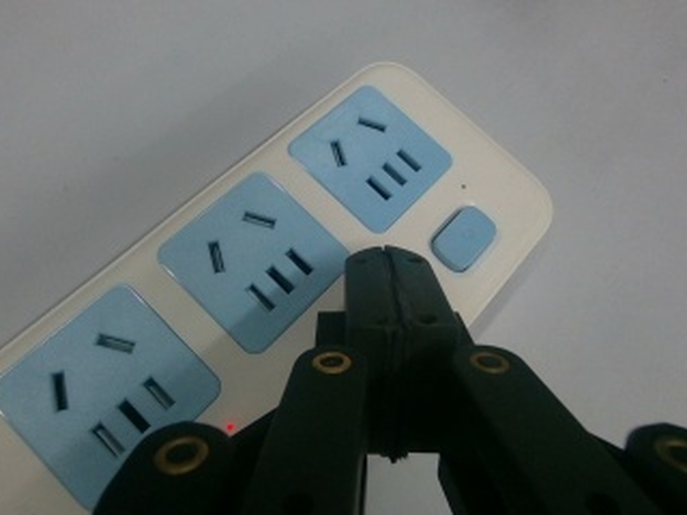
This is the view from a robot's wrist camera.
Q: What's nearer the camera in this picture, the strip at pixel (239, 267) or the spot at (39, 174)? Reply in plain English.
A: The strip at pixel (239, 267) is nearer the lens.
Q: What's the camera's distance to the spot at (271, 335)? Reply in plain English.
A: The depth is 104 mm.
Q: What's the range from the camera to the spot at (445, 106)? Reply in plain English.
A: Its depth is about 135 mm.
